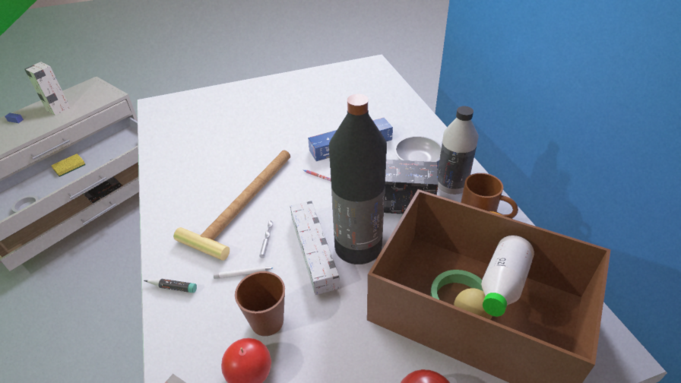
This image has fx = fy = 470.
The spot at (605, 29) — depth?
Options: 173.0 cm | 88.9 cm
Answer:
88.9 cm
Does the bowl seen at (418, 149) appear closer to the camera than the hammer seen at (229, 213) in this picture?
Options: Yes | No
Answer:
No
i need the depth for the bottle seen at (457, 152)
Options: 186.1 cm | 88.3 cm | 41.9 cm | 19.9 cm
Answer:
88.3 cm
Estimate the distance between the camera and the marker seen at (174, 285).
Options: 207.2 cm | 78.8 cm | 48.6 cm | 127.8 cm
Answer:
78.8 cm
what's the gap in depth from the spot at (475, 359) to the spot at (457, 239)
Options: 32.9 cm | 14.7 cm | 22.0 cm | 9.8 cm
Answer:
14.7 cm
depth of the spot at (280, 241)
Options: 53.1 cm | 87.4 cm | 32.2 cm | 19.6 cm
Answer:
87.4 cm
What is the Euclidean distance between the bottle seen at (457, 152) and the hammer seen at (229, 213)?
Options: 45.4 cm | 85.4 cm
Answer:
45.4 cm
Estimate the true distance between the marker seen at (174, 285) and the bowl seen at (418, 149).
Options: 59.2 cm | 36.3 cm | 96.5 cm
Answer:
59.2 cm
